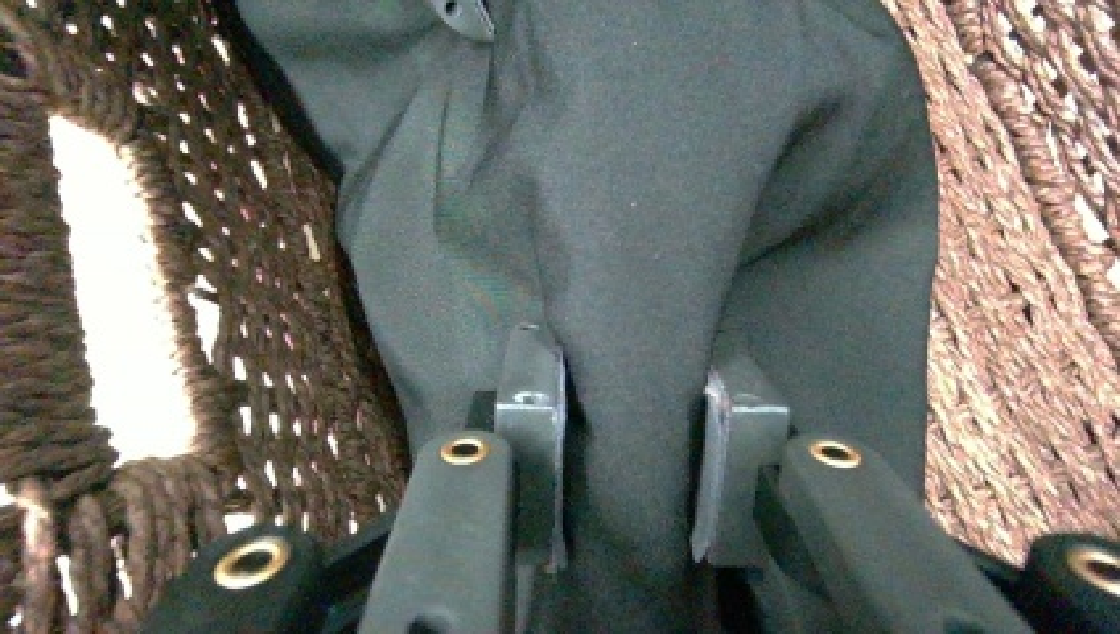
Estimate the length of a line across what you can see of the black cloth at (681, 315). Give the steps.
Real size: about 13.5 cm
Edge pixels: (368, 315), (925, 315)
Size in pixels = 925 - 368 = 557 px
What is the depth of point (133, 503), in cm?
9.9
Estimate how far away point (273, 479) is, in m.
0.140
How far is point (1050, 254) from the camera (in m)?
0.185
